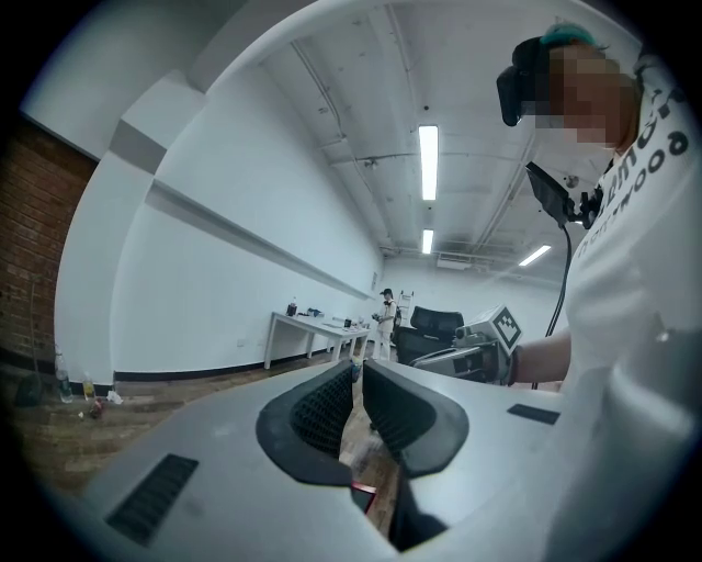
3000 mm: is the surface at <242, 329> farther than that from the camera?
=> No.
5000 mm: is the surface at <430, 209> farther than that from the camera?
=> No.
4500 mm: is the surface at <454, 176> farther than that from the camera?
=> No.
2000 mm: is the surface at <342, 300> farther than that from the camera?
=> Yes.
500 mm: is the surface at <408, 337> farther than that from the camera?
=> Yes.
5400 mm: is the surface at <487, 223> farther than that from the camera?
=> No.
